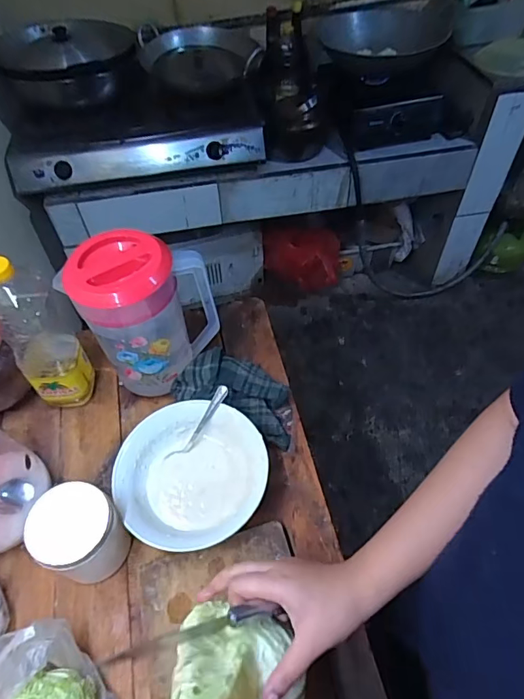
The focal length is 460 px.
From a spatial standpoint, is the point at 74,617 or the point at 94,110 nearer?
the point at 74,617

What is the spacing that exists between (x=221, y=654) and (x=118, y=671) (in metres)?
0.20

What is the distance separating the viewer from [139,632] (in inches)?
20.36

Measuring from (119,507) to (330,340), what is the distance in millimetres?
1256

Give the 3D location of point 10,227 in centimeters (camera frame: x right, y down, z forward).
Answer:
(-67.0, -32.6, 122.6)

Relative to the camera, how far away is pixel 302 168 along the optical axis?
1376 mm

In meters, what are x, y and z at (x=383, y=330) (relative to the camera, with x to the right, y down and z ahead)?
(0.453, -0.070, 1.723)

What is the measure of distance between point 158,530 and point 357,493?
0.90 meters

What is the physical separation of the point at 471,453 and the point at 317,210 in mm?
1182

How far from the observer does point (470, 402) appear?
1545mm

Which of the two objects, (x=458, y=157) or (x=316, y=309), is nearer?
(x=458, y=157)

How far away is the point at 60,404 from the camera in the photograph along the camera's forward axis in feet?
2.23

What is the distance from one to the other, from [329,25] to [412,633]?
1.74 meters

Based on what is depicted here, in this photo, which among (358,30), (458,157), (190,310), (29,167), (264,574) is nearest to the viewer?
(264,574)

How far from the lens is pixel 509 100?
134.5cm

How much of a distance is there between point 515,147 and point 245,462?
1.46 metres

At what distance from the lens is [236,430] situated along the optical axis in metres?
0.60

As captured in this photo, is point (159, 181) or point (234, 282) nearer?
point (159, 181)

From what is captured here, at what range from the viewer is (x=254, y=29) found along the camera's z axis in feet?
4.59

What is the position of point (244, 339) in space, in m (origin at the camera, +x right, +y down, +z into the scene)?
(-0.029, -0.017, 0.754)

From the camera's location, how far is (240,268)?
174.9 centimetres

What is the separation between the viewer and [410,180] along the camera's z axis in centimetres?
148.0

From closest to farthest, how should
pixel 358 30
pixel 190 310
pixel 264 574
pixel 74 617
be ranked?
pixel 264 574, pixel 74 617, pixel 190 310, pixel 358 30
